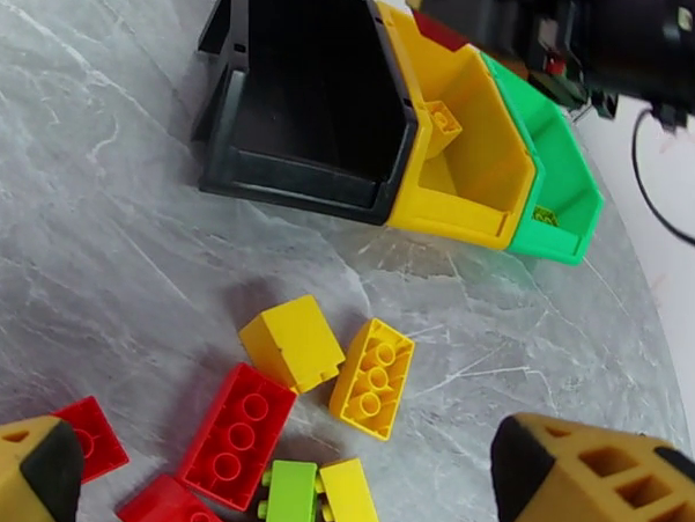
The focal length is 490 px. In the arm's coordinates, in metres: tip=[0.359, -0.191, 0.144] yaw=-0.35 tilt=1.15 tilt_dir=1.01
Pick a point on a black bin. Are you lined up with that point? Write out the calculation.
Black bin: pixel (308, 124)
Spot straight below the gripper: (165, 476)
Offset right in the image ≈ 0.076 m
Offset up in the image ≈ 0.247 m
Image right, in the arm's axes = (cos(yaw), sin(yaw)) = (cos(-0.35), sin(-0.35)) = (0.939, -0.343)
Image up, in the arm's axes = (-sin(yaw), cos(yaw)) = (0.343, 0.939)
Move = offset right × image right + offset up × image up = 0.076 × (0.939, -0.343) + 0.247 × (0.343, 0.939) = (0.156, 0.206) m
Target = tip + move = (0.359, -0.191) + (0.156, 0.206) = (0.515, 0.015) m
Length of the move = √(0.156² + 0.206²) = 0.258 m
Lined up (within 0.02 m)? 0.258 ≥ 0.02, so no
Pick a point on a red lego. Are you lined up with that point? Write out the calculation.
Red lego: pixel (234, 445)
Spot straight below the gripper: (165, 476)
Offset right in the image ≈ 0.028 m
Offset up in the image ≈ 0.018 m
Image right, in the arm's axes = (cos(yaw), sin(yaw)) = (cos(-0.35), sin(-0.35)) = (0.939, -0.343)
Image up, in the arm's axes = (-sin(yaw), cos(yaw)) = (0.343, 0.939)
Move = offset right × image right + offset up × image up = 0.028 × (0.939, -0.343) + 0.018 × (0.343, 0.939) = (0.032, 0.007) m
Target = tip + move = (0.359, -0.191) + (0.032, 0.007) = (0.391, -0.184) m
Length of the move = √(0.032² + 0.007²) = 0.033 m
Lined up (within 0.02 m)? 0.033 ≥ 0.02, so no
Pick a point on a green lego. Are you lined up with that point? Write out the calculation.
Green lego: pixel (288, 511)
Spot straight below the gripper: (165, 476)
Offset right in the image ≈ 0.049 m
Offset up in the image ≈ -0.013 m
Image right, in the arm's axes = (cos(yaw), sin(yaw)) = (cos(-0.35), sin(-0.35)) = (0.939, -0.343)
Image up, in the arm's axes = (-sin(yaw), cos(yaw)) = (0.343, 0.939)
Move = offset right × image right + offset up × image up = 0.049 × (0.939, -0.343) + (-0.013) × (0.343, 0.939) = (0.042, -0.029) m
Target = tip + move = (0.359, -0.191) + (0.042, -0.029) = (0.401, -0.220) m
Length of the move = √(0.042² + (-0.029)²) = 0.051 m
Lined up (within 0.02 m)? 0.051 ≥ 0.02, so no
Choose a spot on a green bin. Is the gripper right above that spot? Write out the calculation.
Green bin: pixel (564, 200)
Spot straight below the gripper: (165, 476)
Offset right in the image ≈ 0.342 m
Offset up in the image ≈ 0.242 m
Image right, in the arm's axes = (cos(yaw), sin(yaw)) = (cos(-0.35), sin(-0.35)) = (0.939, -0.343)
Image up, in the arm's axes = (-sin(yaw), cos(yaw)) = (0.343, 0.939)
Move = offset right × image right + offset up × image up = 0.342 × (0.939, -0.343) + 0.242 × (0.343, 0.939) = (0.404, 0.110) m
Target = tip + move = (0.359, -0.191) + (0.404, 0.110) = (0.763, -0.081) m
Length of the move = √(0.404² + 0.110²) = 0.419 m
Lined up (within 0.02 m)? 0.419 ≥ 0.02, so no
